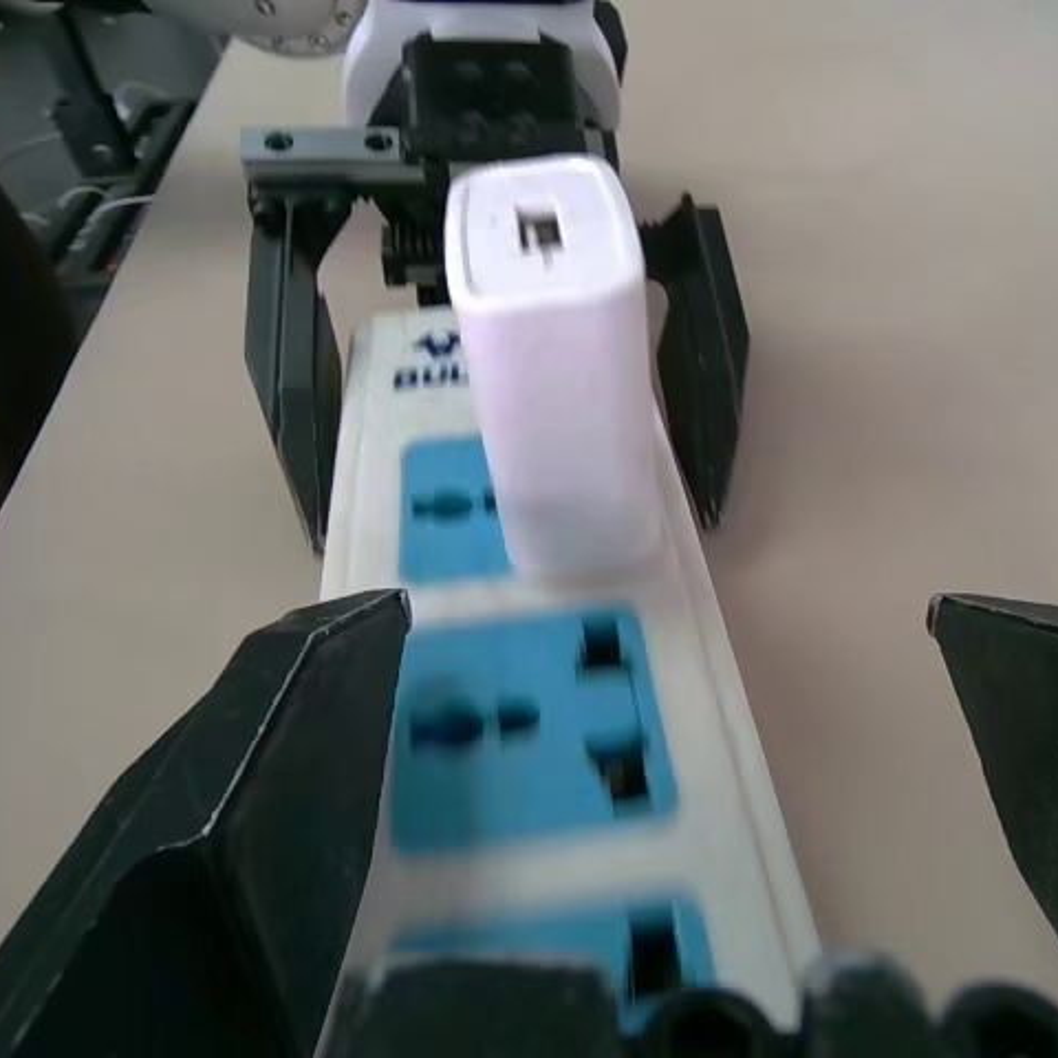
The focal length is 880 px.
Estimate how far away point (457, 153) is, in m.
0.176
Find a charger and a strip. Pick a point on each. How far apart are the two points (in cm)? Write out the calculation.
Charger: pixel (556, 373), depth ≈ 10.8 cm
Strip: pixel (543, 728), depth ≈ 11.3 cm
Offset across the image ≈ 4.5 cm
Depth offset = 11.3 - 10.8 = 0.5 cm
Straight-line distance = √(offset across the image² + depth offset²) = √(4.5² + 0.5²) = 4.5 cm
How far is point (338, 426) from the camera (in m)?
0.173
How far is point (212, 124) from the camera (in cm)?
35.2
